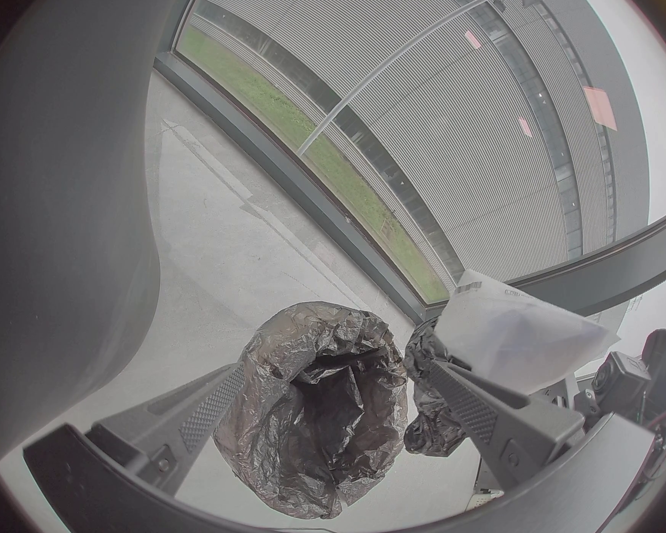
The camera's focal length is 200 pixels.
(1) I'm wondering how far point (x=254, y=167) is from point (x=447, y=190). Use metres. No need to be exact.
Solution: Looks like 0.53m.
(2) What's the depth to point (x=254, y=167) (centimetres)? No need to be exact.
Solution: About 49cm.
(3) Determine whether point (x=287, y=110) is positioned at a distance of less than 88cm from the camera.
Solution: Yes
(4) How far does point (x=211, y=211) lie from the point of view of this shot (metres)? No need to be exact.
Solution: Close to 0.38m.
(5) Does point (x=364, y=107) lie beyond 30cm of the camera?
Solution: Yes
